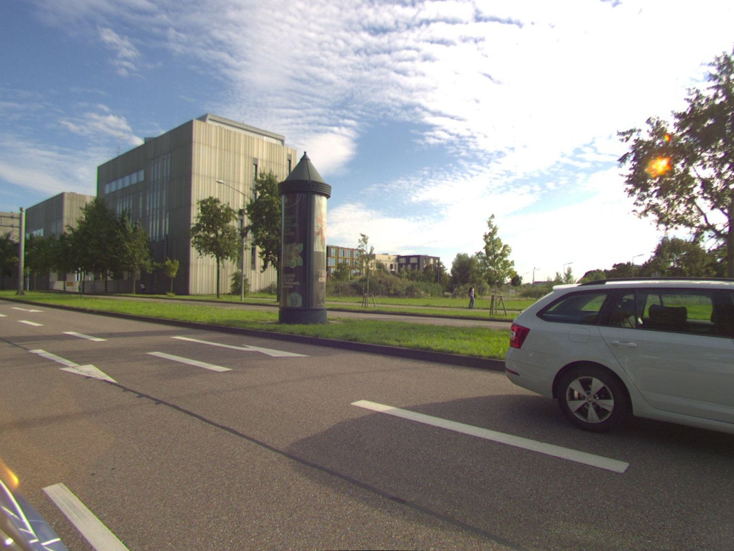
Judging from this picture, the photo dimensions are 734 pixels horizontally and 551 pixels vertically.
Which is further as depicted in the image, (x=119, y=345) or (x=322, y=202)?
(x=322, y=202)

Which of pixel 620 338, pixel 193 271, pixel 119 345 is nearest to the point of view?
pixel 620 338

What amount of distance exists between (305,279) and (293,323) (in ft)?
4.38

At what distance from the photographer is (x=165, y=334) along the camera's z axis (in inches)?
515

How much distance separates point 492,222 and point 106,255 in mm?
53520

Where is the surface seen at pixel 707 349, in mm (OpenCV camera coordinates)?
(2842, 596, 3760)

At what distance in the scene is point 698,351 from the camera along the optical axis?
3.81 metres

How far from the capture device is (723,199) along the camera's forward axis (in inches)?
692

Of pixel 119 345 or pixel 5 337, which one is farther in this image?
pixel 5 337

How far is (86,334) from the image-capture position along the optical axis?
13467 millimetres

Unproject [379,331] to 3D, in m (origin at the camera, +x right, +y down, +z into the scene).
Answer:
(0.32, 1.36, 11.41)

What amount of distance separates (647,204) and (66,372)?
22.9 m

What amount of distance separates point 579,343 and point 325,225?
36.1 ft

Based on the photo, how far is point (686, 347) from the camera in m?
3.87

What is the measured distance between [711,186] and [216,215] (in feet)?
123

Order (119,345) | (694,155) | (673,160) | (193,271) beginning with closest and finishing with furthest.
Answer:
1. (119,345)
2. (694,155)
3. (673,160)
4. (193,271)

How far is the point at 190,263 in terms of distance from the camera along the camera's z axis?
205 feet

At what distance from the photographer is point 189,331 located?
14.0 metres

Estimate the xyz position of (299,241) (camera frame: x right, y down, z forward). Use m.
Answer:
(-2.06, -1.01, 14.08)

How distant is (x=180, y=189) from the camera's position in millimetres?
65201

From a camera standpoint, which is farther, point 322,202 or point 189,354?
point 322,202

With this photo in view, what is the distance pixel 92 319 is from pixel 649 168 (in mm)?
24533

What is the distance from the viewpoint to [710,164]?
1834 centimetres
